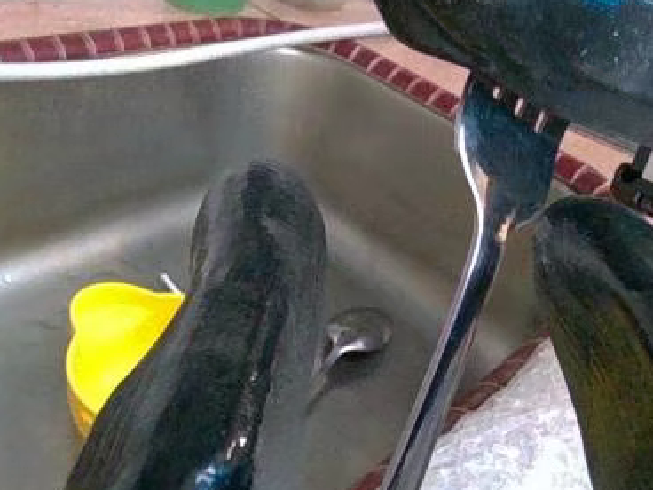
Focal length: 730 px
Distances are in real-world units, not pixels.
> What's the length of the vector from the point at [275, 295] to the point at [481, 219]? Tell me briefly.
Best guess: 6.7 centimetres.
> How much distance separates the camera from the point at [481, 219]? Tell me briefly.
It's roughly 13.3 centimetres from the lens.
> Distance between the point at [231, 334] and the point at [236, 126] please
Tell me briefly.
My estimate is 49.4 centimetres.
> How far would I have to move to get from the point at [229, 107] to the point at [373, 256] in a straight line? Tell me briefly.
15.7 centimetres or so.
